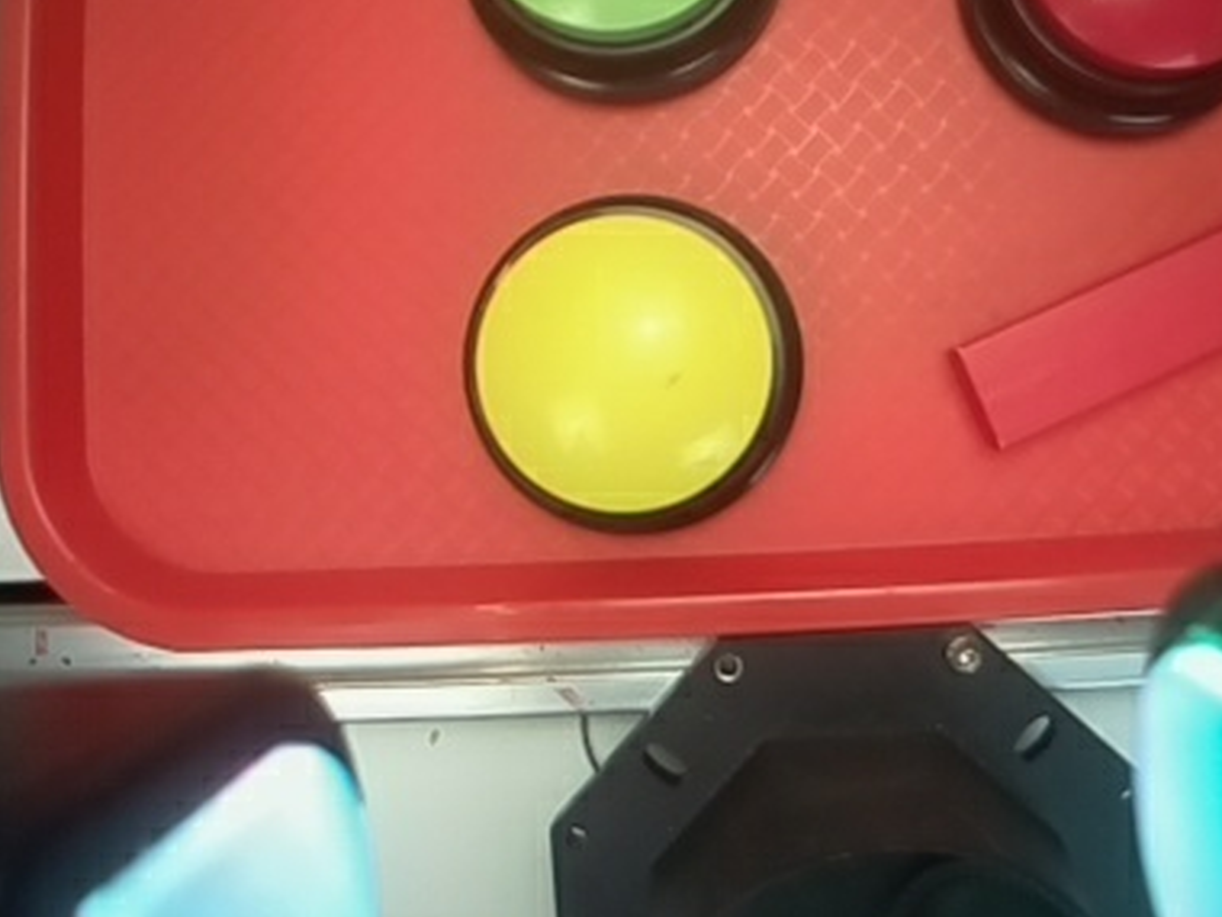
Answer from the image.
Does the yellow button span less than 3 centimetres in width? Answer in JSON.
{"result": false}
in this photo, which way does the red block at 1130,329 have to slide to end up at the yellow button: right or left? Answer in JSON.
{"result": "left"}
